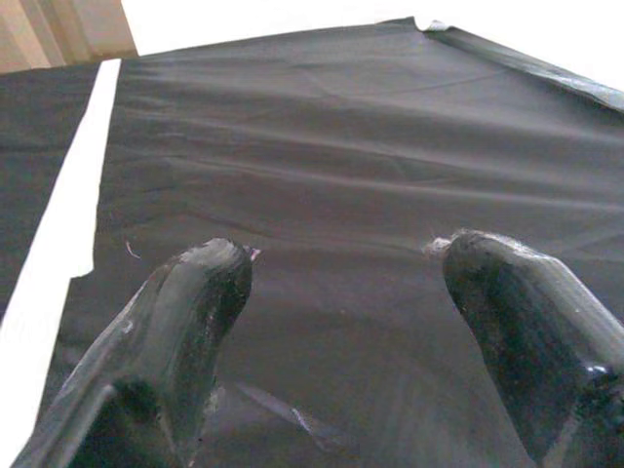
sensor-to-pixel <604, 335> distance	0.06 m.
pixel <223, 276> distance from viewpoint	0.08 m.
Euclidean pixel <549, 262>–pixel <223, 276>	0.06 m.
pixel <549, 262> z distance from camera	0.07 m.
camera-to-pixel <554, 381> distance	0.06 m.
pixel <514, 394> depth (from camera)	0.07 m.
